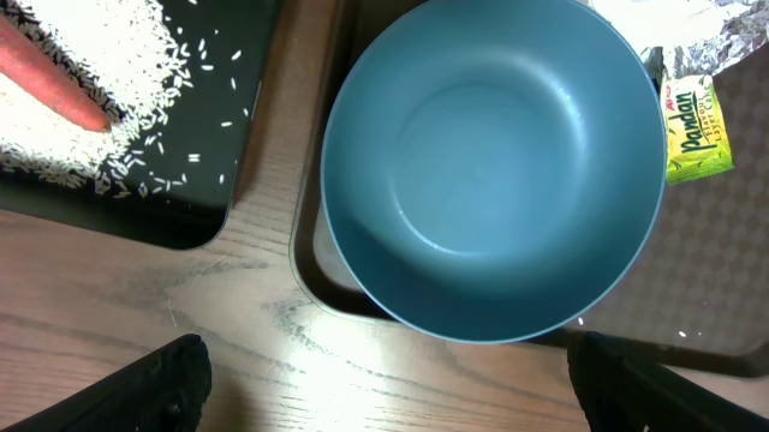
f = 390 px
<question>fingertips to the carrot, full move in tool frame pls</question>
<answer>19.3 cm left / 5.1 cm up / 15.2 cm forward</answer>
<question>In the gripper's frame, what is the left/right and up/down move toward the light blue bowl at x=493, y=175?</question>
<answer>7.4 cm right / 2.1 cm down</answer>
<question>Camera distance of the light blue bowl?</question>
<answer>27.1 cm</answer>
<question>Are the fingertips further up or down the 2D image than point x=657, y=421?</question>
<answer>up</answer>
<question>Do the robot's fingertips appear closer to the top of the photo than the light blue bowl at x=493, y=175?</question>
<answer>no</answer>
